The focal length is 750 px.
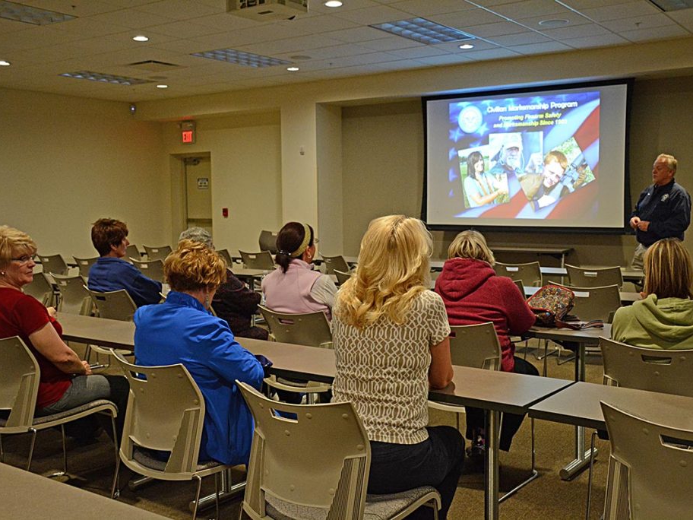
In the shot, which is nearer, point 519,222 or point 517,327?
point 517,327

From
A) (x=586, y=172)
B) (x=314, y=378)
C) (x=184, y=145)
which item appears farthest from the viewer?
(x=184, y=145)

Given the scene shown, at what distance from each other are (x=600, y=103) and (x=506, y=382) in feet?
22.7

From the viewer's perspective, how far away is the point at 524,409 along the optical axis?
7.93 ft

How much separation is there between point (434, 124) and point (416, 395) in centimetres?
815

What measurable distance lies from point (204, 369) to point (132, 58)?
702 centimetres

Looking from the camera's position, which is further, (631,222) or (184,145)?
(184,145)

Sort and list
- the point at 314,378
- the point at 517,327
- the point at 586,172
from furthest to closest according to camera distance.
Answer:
the point at 586,172 > the point at 517,327 > the point at 314,378

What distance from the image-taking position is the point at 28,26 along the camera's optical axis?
7299 millimetres

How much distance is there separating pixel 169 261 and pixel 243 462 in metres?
0.83

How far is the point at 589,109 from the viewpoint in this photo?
8.90 m

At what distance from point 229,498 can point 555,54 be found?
7.02 m

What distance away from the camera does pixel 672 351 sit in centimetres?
283

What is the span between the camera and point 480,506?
3.35 metres

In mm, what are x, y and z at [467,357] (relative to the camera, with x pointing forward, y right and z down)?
(3633, 585, 471)

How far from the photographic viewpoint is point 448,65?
9.54 m

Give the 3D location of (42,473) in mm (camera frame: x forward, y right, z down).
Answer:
(3847, -1536, 1079)

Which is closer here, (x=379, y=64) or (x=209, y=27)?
(x=209, y=27)

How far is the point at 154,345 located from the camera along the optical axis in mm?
2859

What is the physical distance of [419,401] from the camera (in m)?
2.40

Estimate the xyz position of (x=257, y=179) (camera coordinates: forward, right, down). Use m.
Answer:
(12.22, -1.44, -1.31)

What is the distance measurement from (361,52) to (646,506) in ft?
23.9

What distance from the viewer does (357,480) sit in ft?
7.05
